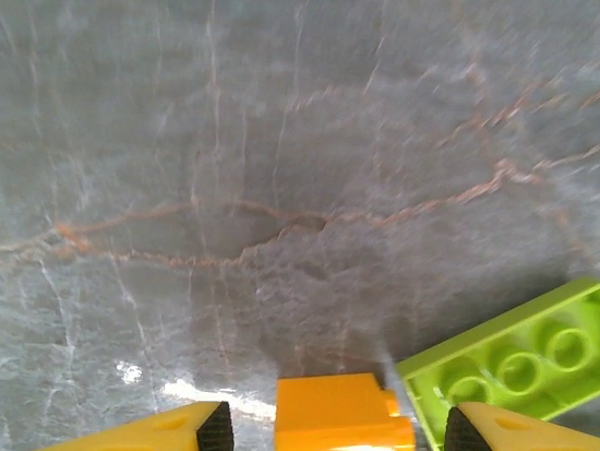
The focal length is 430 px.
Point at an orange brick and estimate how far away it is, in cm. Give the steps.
Position in the image: (328, 410)
Edge pixels: (275, 448), (415, 448)
Size in the image = 415 − 275 = 140 px
Real size ≈ 3.5 cm
Distance = focal length × real size ÷ size in the image = 430 × 3.5 ÷ 140 = 10.8 cm
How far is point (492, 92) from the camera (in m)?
0.122
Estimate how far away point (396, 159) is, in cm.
12.3
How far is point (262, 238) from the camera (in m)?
0.122
